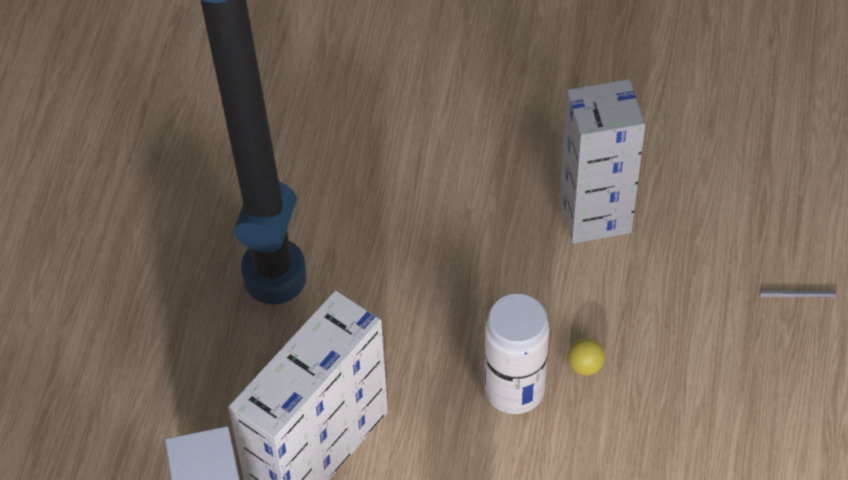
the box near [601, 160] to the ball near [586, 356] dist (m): 0.21
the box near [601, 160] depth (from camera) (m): 2.09
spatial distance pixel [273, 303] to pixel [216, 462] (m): 0.37
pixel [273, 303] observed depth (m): 2.18
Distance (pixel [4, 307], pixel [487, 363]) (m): 0.55
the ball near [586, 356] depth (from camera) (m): 2.10
